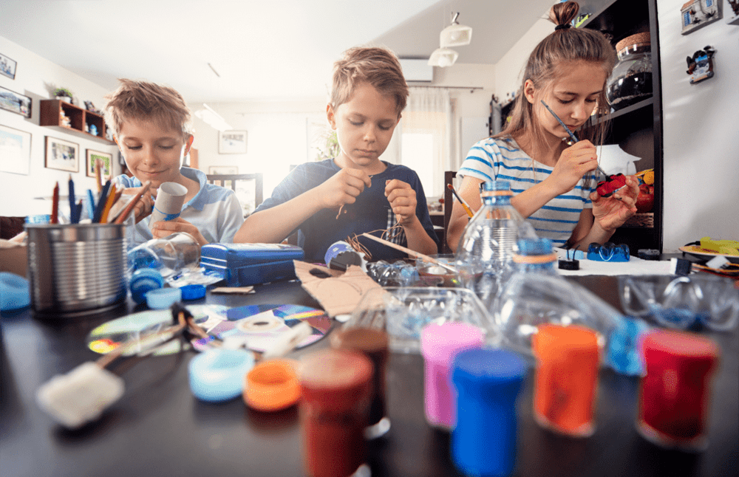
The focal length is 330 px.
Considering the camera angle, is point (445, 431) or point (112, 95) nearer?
point (445, 431)

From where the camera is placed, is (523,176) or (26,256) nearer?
(26,256)

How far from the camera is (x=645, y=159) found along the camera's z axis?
1380mm

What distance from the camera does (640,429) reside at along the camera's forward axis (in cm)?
20

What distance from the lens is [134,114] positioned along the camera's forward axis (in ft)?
3.57

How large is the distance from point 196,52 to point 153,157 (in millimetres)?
3084

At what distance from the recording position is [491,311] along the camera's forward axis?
1.21ft

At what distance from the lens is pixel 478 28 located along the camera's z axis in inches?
129

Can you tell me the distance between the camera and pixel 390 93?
1.00m

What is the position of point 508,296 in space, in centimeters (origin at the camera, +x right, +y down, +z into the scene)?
(14, 6, 34)

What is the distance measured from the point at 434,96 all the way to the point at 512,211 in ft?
13.6

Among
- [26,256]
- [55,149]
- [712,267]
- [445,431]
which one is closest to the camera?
[445,431]

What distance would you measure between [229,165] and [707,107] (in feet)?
17.0

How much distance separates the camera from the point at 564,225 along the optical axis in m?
1.20

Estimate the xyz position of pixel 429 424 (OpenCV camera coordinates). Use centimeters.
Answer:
(4, 12, 21)

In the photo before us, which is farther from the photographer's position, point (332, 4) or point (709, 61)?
point (332, 4)

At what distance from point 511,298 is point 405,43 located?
3.87 m

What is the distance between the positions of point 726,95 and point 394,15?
2617 millimetres

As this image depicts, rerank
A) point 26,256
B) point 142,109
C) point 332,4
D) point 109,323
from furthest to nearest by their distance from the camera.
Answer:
point 332,4
point 142,109
point 26,256
point 109,323

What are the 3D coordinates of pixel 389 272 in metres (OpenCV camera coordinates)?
(0.04, 0.06, 0.60)

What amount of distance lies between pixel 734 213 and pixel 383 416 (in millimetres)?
1456

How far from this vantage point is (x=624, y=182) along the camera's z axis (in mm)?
977

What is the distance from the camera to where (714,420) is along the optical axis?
8.4 inches
